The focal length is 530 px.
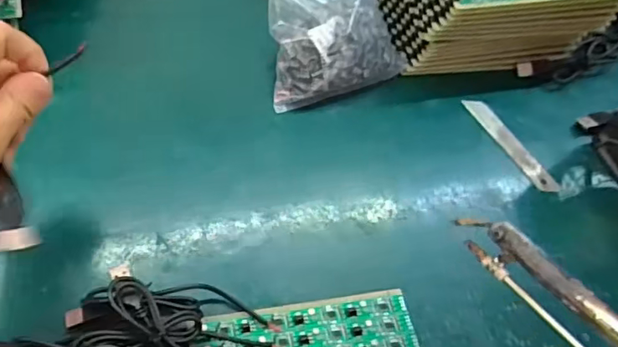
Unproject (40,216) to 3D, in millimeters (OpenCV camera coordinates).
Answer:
(-194, 31, 358)

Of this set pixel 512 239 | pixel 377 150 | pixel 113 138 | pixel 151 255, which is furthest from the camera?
pixel 377 150

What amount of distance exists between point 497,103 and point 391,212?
15.9cm

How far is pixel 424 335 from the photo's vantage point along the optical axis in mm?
387

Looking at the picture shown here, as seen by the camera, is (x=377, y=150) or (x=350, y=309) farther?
(x=377, y=150)

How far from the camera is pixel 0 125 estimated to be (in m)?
0.250

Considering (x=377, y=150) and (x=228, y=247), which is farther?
(x=377, y=150)

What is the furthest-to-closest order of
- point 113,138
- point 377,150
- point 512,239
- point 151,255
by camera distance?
point 377,150 > point 113,138 > point 151,255 > point 512,239

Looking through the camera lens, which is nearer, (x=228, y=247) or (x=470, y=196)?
(x=228, y=247)

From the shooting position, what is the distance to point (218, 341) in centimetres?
35.0

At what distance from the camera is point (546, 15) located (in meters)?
0.470

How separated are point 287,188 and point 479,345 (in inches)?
6.76

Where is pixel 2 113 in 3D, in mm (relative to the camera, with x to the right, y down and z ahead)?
(-158, -31, 251)

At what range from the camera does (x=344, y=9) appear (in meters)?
0.456

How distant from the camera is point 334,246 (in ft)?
1.321

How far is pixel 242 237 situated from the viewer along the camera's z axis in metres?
0.390

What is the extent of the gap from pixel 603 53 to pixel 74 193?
1.568 ft

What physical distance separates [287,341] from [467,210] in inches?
7.04

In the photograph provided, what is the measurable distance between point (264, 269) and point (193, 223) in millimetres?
62

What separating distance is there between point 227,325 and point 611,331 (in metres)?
0.210

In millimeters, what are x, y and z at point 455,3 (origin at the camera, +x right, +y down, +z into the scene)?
(105, -127, 429)

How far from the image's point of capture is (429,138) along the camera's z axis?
471 mm

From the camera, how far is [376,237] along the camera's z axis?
41.3 cm
